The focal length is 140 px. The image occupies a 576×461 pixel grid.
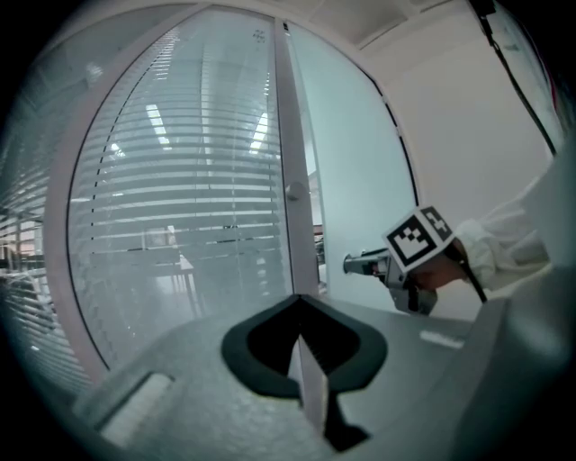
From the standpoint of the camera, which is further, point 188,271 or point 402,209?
point 402,209

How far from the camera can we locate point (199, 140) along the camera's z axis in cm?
15.8

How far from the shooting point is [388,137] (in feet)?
1.79

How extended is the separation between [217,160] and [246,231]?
11.4 centimetres

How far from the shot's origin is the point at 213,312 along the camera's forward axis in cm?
15.6

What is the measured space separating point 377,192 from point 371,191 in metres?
0.04

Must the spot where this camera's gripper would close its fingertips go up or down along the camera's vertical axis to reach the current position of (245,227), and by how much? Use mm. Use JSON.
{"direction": "up", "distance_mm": 55}

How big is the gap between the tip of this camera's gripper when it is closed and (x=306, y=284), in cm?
12.4

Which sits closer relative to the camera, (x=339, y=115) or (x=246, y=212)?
(x=246, y=212)

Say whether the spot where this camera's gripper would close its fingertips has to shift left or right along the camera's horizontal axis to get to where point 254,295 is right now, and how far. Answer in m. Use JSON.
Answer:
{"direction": "left", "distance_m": 0.065}

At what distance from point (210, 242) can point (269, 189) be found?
0.387ft

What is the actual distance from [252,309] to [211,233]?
0.13m

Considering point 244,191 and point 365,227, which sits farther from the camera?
point 365,227

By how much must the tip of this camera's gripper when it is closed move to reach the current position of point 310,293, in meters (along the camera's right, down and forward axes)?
(0.025, 0.062, 0.117)

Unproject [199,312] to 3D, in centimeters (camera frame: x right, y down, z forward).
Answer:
(-12.8, 11.6, 14.6)

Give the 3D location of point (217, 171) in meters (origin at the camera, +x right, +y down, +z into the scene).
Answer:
(-0.108, -0.082, 0.172)

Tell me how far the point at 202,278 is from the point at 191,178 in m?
0.14

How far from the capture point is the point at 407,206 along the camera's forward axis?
0.55 metres

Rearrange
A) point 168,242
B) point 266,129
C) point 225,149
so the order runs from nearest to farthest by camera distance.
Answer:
point 168,242
point 225,149
point 266,129

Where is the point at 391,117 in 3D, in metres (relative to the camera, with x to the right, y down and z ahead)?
(0.695, -0.785, 0.663)

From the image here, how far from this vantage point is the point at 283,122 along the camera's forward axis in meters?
0.23

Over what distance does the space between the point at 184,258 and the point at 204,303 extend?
0.07 metres

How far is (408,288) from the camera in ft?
0.54

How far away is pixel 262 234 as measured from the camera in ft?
0.65

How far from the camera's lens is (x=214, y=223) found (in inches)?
6.61

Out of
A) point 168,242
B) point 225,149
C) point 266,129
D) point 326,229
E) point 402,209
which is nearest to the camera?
point 168,242

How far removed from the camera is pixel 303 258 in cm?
22.6
